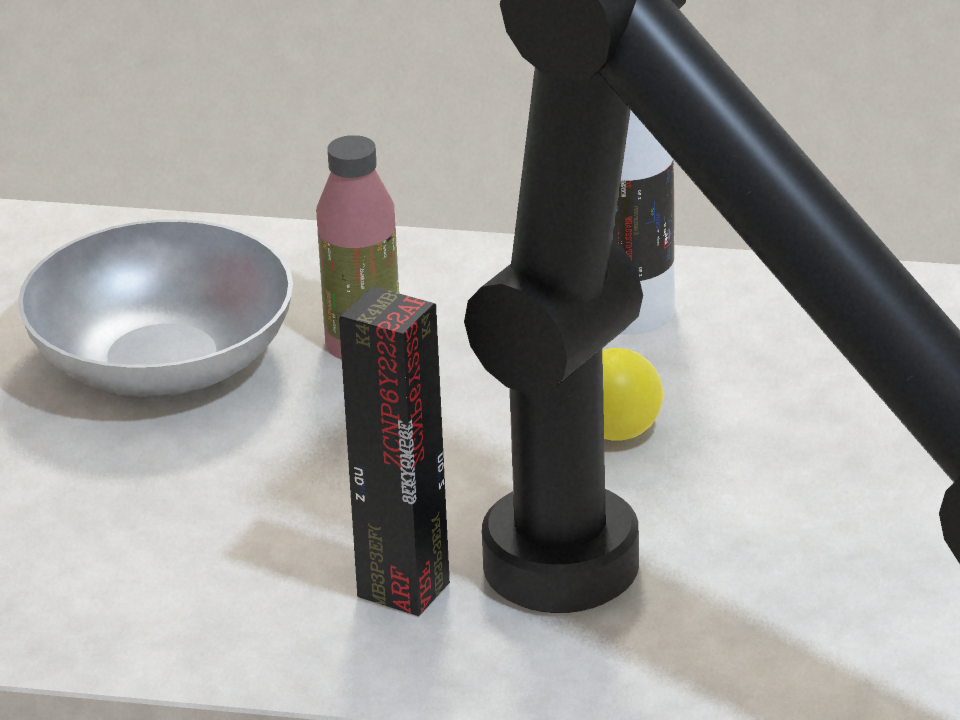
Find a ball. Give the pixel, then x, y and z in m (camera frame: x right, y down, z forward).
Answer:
(629,394), at (0.090, 0.021, 2.276)

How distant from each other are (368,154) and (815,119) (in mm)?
1560

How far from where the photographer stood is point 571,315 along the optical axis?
6.766 feet

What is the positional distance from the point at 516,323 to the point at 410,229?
0.465 metres

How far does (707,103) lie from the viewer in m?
1.928

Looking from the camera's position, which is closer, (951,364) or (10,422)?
(951,364)

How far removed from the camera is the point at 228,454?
91.10 inches

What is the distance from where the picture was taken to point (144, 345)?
2412 millimetres

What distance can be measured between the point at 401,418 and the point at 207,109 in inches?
72.04

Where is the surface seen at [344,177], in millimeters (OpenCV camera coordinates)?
(-84, -113, 2332)

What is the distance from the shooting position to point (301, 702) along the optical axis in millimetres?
2109

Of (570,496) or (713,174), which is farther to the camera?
(570,496)

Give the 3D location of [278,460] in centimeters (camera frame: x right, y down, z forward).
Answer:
(-12.4, 6.2, 230.7)

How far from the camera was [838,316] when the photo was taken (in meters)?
1.910

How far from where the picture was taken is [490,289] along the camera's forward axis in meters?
2.070

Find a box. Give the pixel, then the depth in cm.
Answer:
(395,449), 211.0 cm

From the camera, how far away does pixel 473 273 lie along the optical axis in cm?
247.8

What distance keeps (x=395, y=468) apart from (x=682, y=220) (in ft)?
5.202

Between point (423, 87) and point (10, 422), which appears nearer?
point (10, 422)
